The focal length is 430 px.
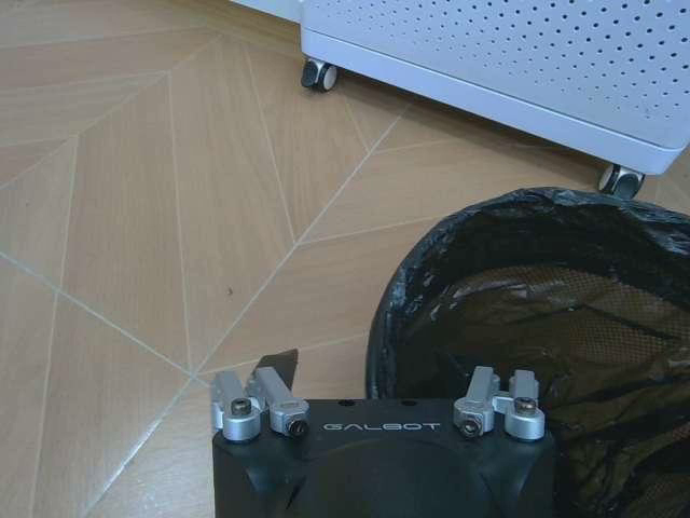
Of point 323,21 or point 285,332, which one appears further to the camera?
point 323,21

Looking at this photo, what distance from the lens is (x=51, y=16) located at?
838 millimetres

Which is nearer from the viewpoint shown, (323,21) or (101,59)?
(323,21)

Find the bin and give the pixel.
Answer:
(540,356)

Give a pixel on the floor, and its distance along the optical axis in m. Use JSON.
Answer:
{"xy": [140, 217], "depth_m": 0.565}

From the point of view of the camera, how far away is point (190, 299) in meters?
0.499

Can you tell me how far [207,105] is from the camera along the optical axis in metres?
0.699

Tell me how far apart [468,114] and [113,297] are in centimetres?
59.1

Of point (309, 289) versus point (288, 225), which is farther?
point (288, 225)

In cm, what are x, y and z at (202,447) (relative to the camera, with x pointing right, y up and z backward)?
(-13.9, -17.8, -41.0)

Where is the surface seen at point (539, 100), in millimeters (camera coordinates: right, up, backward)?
(253, 213, -552)

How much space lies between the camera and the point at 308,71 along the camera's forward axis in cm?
68.9

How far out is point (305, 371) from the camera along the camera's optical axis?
0.456 meters

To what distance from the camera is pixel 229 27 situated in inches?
32.69

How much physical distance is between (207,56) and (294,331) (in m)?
0.577

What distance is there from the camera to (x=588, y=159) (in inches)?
25.64

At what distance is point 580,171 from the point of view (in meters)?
0.638

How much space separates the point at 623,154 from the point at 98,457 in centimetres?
69.8
